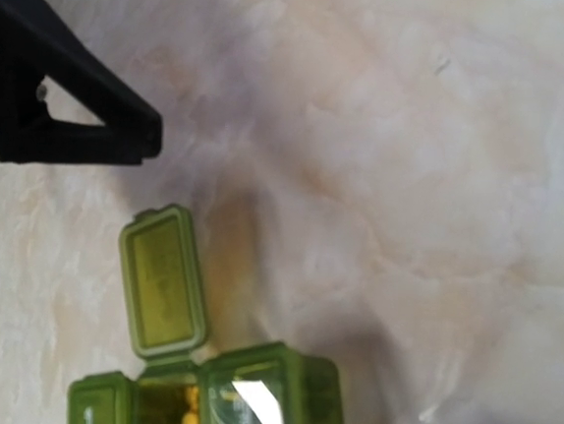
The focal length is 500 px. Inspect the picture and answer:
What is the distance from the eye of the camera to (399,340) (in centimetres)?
11.7

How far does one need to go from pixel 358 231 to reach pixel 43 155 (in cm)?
11.2

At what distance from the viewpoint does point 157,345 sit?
134 millimetres

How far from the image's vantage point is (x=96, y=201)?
8.33 inches

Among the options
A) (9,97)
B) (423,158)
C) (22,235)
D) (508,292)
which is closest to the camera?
(508,292)

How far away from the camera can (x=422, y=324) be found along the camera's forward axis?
0.115m

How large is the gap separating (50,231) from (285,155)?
0.453ft

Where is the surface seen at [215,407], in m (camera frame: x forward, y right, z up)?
(0.111, -0.015, -0.045)

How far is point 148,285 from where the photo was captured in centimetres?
13.9

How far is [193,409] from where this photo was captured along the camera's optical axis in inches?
5.53

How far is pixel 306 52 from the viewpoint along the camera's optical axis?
16.3 centimetres

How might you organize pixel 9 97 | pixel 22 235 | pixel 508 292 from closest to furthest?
1. pixel 508 292
2. pixel 9 97
3. pixel 22 235

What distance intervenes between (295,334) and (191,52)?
12.9cm

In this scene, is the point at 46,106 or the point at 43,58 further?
the point at 46,106

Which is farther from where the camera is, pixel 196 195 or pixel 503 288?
pixel 196 195

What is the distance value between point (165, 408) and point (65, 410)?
0.074 m

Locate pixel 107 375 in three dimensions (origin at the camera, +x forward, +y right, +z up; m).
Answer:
(0.140, -0.051, -0.048)

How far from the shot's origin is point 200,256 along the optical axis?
0.164 meters

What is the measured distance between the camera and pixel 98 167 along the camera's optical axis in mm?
219

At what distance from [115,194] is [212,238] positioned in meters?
0.065

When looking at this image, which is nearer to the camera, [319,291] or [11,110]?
[319,291]

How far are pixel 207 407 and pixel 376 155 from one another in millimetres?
78

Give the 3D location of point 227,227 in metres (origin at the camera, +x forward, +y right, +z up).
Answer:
(0.161, -0.018, -0.005)
